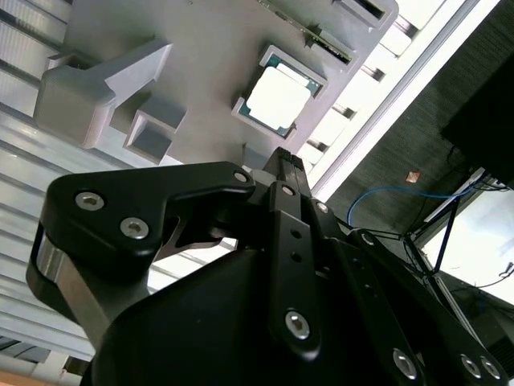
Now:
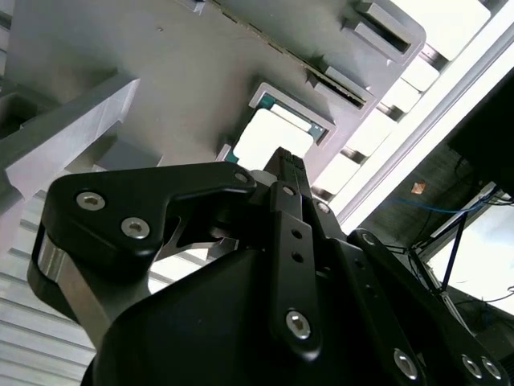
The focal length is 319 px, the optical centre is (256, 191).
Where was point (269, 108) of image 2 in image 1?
[275, 67]
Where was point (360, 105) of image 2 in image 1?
[347, 62]
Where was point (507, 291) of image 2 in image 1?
[499, 277]
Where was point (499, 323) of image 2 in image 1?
[492, 310]
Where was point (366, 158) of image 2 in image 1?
[354, 112]
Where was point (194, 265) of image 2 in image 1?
hidden
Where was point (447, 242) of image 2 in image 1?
[440, 229]
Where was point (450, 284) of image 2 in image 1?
[443, 269]
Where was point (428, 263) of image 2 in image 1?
[423, 249]
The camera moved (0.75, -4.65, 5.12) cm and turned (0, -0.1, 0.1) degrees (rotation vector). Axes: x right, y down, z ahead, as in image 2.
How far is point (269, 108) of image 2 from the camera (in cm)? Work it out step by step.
Match in image 1: (275, 67)
Lens distortion: small
Corrected for the turn = (275, 67) rotated by (0, 0.1, -0.1) degrees = (275, 67)
Parallax in y = 67 - 108 = -41 px
Pixels from centre = 67 - 191 = -124 px
Depth = (focal length × move down - pixels from centre × move ahead) / parallax = (319 × (-4.65) - (-124) × 5.12) / (-41) = (-1483.35 - (-634.88)) / (-41) = -848.47 / (-41) = 20.7 cm
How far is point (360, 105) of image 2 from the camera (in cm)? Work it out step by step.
Match in image 1: (347, 62)
Lens distortion: small
Corrected for the turn = (347, 62) rotated by (0, 0.1, -0.1) degrees = (347, 62)
Parallax in y = 62 - 105 = -43 px
Pixels from centre = 62 - 191 = -129 px
Depth = (focal length × move down - pixels from centre × move ahead) / parallax = (319 × (-4.65) - (-129) × 5.12) / (-43) = (-1483.35 - (-660.48)) / (-43) = -822.87 / (-43) = 19.1 cm
